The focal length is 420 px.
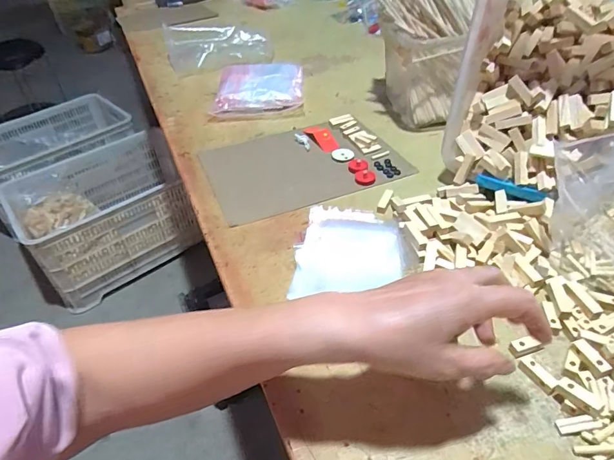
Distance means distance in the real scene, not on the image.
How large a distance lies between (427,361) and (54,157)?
1.89 metres

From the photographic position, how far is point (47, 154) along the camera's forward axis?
173.6 cm

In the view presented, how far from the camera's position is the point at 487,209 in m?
0.53

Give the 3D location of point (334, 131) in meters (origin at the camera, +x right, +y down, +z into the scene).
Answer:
(0.049, -0.174, 0.748)

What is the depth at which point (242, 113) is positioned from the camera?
80.8 cm

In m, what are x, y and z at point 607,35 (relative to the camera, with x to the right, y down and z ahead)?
(0.348, -0.226, 0.489)

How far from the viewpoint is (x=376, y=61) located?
0.97 metres

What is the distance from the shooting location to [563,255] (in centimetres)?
46.4

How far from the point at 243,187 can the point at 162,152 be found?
1.42 metres

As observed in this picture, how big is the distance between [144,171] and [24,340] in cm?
177.9

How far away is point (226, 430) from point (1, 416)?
97.6cm

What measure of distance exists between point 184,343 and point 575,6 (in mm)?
590

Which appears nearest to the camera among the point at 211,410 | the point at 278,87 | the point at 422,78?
the point at 422,78

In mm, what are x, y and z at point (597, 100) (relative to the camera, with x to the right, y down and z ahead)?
(332, -149, 483)

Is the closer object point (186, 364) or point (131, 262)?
point (186, 364)

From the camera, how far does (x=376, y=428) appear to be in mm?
346

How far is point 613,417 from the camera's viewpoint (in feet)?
1.06

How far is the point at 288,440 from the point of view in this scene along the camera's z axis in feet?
1.10

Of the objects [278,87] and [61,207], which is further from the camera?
[61,207]

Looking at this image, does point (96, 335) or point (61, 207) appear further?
point (61, 207)

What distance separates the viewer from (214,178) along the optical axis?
655 millimetres

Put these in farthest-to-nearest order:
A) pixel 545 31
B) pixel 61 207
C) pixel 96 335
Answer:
pixel 61 207 → pixel 545 31 → pixel 96 335

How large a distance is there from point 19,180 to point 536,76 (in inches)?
68.99
